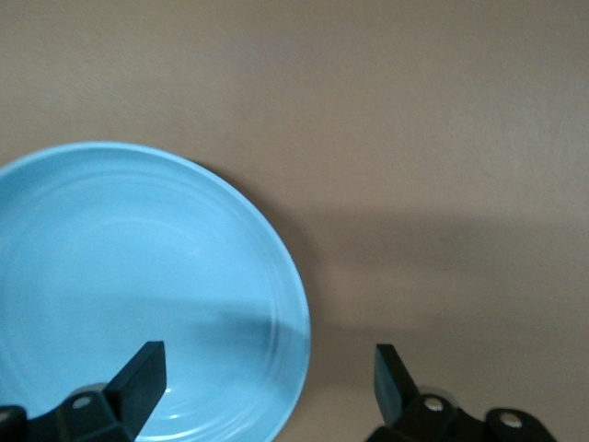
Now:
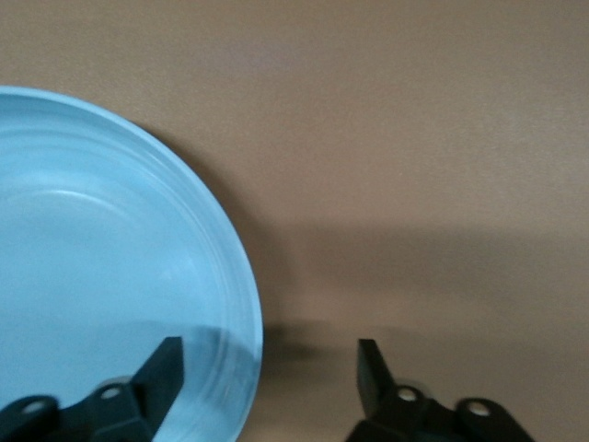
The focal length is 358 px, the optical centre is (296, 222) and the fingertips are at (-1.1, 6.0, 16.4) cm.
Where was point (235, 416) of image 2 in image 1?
[290, 390]
